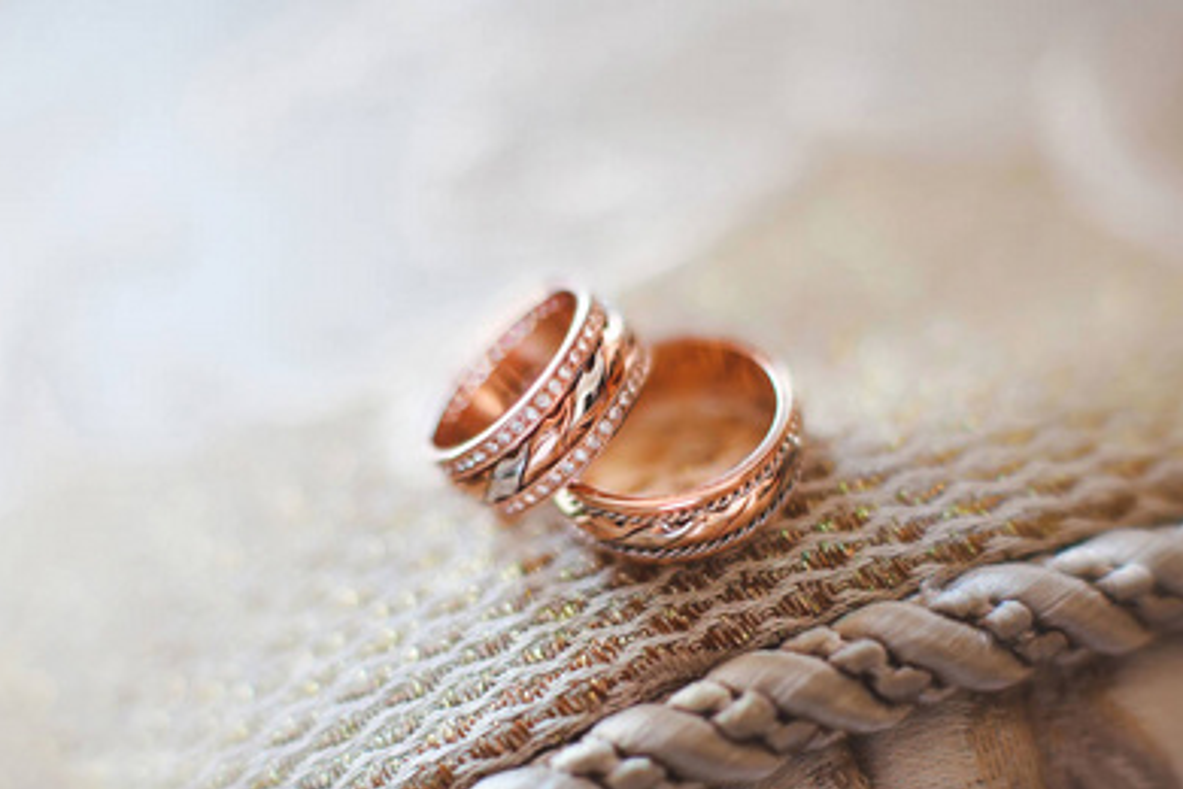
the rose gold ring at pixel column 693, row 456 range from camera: 4.5 inches
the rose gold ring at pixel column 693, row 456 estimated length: 0.8 inches
